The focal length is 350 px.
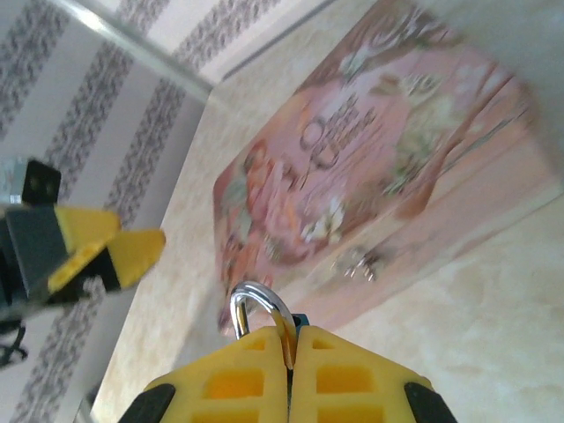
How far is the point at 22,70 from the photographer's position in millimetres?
651

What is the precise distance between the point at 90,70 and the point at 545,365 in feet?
2.822

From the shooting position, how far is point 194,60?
2.617 feet

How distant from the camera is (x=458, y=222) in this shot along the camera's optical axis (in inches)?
7.94

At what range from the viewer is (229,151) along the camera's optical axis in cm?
59.6

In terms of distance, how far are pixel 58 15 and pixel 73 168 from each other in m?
0.312

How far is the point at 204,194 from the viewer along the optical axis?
60.9 cm

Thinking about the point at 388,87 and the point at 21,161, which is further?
the point at 21,161

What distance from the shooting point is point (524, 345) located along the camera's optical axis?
188 millimetres

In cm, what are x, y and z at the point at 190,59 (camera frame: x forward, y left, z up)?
(80.2, 21.3, 36.2)

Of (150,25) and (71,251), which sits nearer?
(71,251)

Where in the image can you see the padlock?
(255,304)

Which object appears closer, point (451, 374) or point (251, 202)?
point (451, 374)

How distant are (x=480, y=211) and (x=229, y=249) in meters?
0.189

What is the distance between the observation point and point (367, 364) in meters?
0.070

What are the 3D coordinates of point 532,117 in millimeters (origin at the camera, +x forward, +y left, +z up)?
(149, -109, 43)

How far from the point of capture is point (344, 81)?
262 millimetres

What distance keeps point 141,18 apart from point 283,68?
0.379 m
